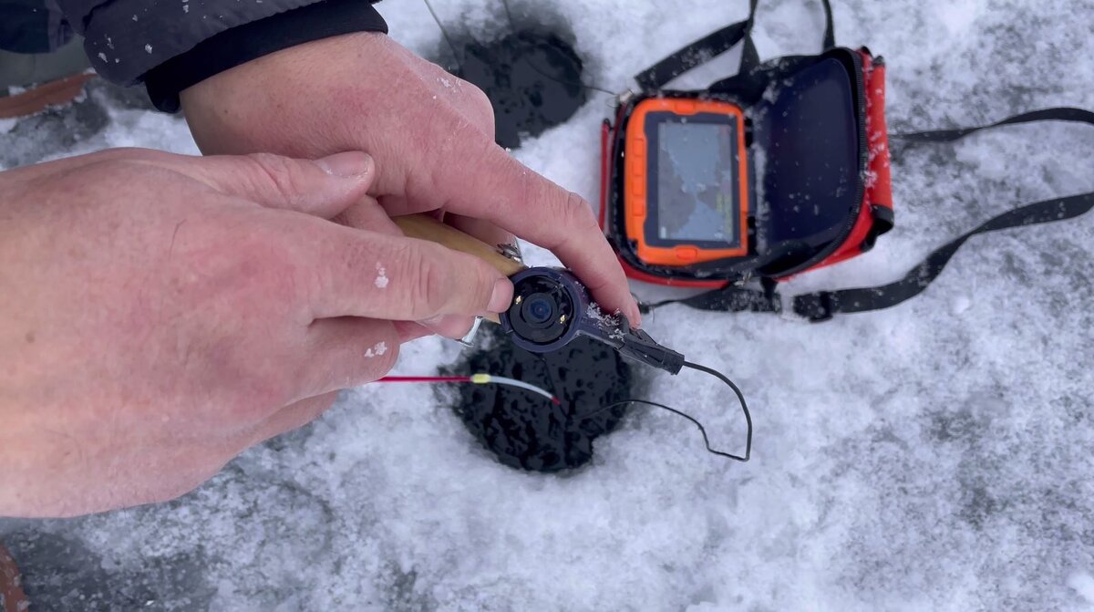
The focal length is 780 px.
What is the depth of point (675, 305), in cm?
53.0
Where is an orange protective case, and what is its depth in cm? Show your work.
Pixel: (641, 183)
Edges: (674, 99), (674, 264)
Size in the image = 264 - 99 = 165 px
Real size ≈ 10.7 cm
Depth = focal length · real size / size in the image = 780 · 10.7 / 165 = 50.6 cm
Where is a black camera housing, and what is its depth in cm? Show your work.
Pixel: (572, 317)
Edges: (513, 295), (682, 361)
Size in the image = √((682 - 513)² + (361 - 295)²) = 181 px
Real size ≈ 7.9 cm
Depth = focal length · real size / size in the image = 780 · 7.9 / 181 = 34.0 cm
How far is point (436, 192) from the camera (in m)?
0.339
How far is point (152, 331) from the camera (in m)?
0.251
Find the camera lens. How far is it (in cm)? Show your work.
Pixel: (543, 309)
Edges: (526, 347), (560, 271)
Size in the image = √((560 - 526)² + (347 - 271)²) = 83 px
Real size ≈ 3.6 cm
Depth = focal length · real size / size in the image = 780 · 3.6 / 83 = 33.8 cm
